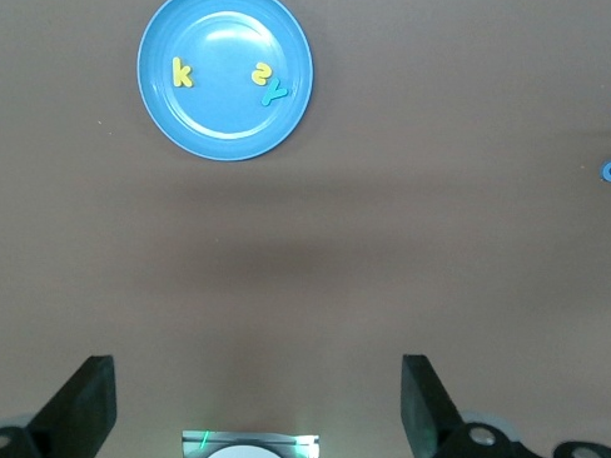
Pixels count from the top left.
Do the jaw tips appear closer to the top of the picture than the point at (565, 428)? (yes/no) Yes.
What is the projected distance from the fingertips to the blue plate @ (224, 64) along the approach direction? 41.1cm in the pointing direction.
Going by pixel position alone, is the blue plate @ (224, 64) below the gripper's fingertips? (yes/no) No.
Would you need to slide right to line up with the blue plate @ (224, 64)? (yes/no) no
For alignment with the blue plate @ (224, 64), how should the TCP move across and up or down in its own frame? You'd move 6.6cm left and 16.3cm up.
